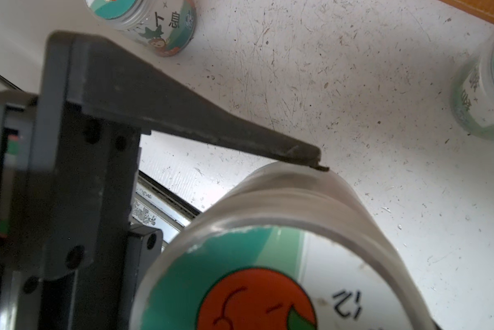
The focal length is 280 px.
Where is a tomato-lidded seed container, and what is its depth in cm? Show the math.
Pixel: (282, 328)
Edge pixels: (136, 295), (420, 295)
Apparent size = 420 - 136 = 284 px
Actual size ≈ 6.2 cm
Distance = focal length * actual size / apparent size = 280 * 6.2 / 284 = 6.1 cm
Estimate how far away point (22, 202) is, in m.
0.09
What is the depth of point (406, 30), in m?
0.28
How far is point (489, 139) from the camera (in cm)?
26.3
